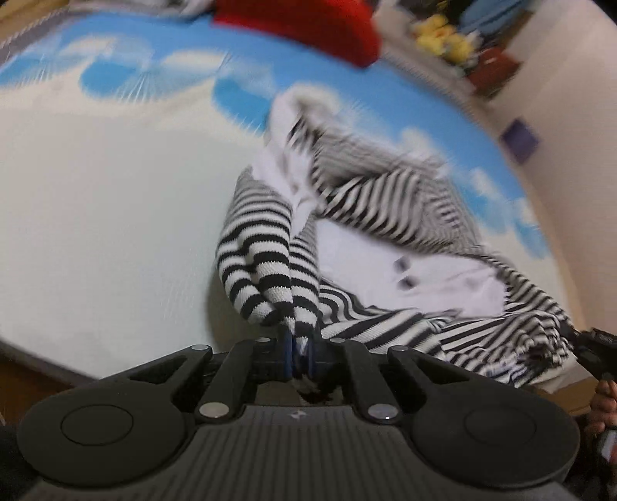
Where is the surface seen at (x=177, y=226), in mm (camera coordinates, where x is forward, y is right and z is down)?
(293, -137, -35)

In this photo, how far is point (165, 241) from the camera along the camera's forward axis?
27.8 centimetres

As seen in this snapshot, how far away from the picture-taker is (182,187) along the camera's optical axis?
12.62 inches

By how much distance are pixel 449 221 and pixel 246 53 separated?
0.621 m

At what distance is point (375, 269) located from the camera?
0.366m

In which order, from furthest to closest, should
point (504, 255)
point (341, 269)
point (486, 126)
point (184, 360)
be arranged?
point (486, 126), point (504, 255), point (341, 269), point (184, 360)

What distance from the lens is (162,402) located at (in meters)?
0.058

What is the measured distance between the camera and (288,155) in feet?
1.303

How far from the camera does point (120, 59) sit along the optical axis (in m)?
0.408

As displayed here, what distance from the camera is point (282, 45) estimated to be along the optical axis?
70.3 cm

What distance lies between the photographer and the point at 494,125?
51.47 inches

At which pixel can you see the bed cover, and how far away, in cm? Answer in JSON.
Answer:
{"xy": [96, 192], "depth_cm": 26.8}

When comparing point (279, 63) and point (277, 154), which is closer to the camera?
point (277, 154)

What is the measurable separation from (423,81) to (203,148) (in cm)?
128.5

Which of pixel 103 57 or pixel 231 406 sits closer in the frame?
pixel 231 406

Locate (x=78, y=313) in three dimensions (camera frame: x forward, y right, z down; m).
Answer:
(0.204, -0.209, 0.052)

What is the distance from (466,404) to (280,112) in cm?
50.2

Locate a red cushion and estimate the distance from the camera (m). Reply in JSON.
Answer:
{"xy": [308, 23], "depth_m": 0.672}

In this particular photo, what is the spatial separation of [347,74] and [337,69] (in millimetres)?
35
